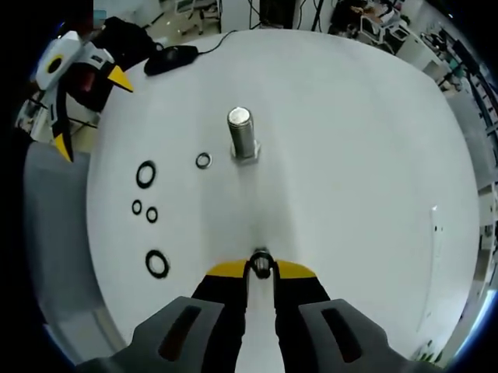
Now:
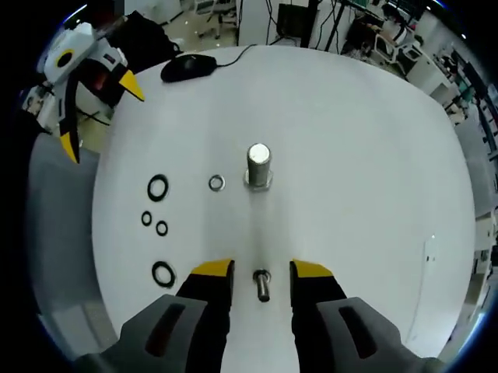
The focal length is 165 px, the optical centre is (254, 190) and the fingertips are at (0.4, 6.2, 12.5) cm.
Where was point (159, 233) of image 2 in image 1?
[150, 220]
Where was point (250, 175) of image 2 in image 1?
[236, 146]
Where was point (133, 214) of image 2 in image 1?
[124, 205]
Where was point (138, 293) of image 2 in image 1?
[135, 286]
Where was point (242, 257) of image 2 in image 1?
[236, 237]
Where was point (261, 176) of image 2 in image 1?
[248, 146]
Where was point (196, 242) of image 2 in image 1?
[187, 225]
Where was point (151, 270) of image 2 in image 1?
[145, 260]
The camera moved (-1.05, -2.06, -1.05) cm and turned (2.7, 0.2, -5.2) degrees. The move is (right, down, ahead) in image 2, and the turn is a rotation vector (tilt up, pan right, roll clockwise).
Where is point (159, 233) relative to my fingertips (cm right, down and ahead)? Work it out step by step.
In image 1: (150, 220)
Lens distortion: too large to triangulate
Estimated depth ~ 17.2 cm
Right of the camera ~ -11.5 cm
Down from the camera ~ 5.2 cm
Offset = (right, down, depth) - fingertips = (-11.5, 5.2, 17.2) - (0.4, 6.2, 12.5) = (-11.9, -1.0, 4.7) cm
Is that point where the fingertips would close? no
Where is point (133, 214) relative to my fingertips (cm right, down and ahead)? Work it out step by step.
In image 1: (124, 205)
Lens distortion: too large to triangulate
Estimated depth ~ 17.7 cm
Right of the camera ~ -16.4 cm
Down from the camera ~ 3.3 cm
Offset = (right, down, depth) - fingertips = (-16.4, 3.3, 17.7) - (0.4, 6.2, 12.5) = (-16.8, -2.9, 5.2) cm
Is that point where the fingertips would close? no
